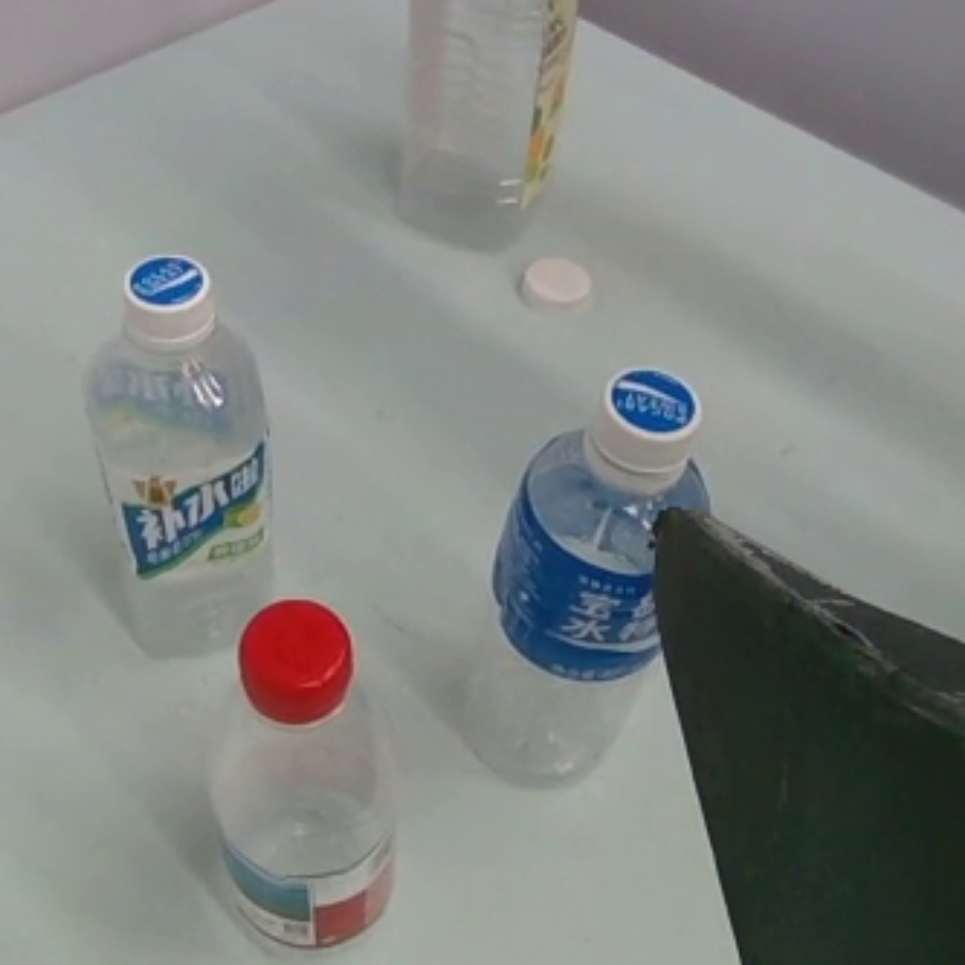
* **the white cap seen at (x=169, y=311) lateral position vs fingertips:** 2.0 inches left
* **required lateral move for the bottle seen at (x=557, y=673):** right
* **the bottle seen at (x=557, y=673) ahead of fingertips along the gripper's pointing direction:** 3.8 inches
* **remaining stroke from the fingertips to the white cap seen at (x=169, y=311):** 7.1 inches
